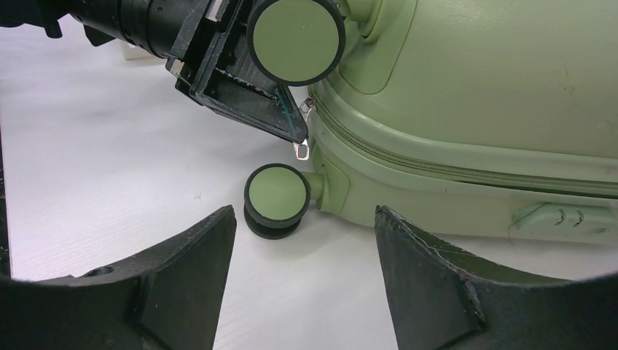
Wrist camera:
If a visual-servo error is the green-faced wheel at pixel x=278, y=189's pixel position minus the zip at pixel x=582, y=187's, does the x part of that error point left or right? left
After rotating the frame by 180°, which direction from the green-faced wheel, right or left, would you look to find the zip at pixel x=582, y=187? left
